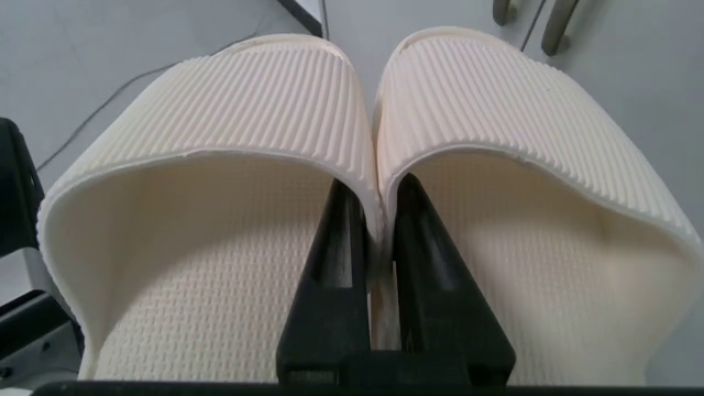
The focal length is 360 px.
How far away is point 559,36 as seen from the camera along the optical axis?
355 mm

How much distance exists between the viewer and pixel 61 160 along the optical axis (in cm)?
93.5

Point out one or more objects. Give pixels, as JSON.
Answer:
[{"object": "white slippers", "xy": [220, 188]}]
